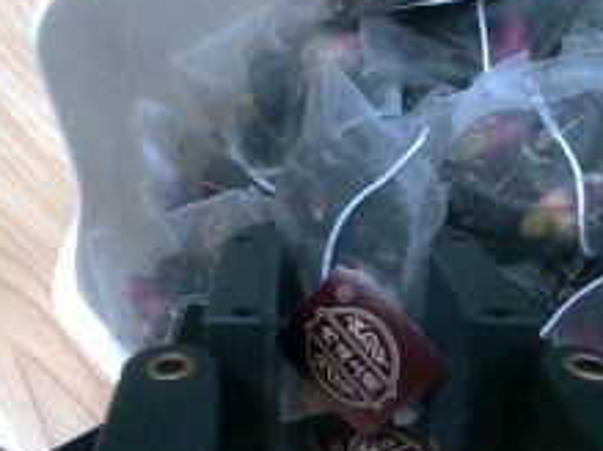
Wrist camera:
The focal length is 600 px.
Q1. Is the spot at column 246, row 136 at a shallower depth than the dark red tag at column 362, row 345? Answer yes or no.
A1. no

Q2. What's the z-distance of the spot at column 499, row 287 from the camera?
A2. 78 millimetres

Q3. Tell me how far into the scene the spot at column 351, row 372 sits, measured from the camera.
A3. 82 millimetres

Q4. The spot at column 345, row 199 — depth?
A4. 89 millimetres

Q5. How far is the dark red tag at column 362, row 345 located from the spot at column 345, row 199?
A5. 22 millimetres

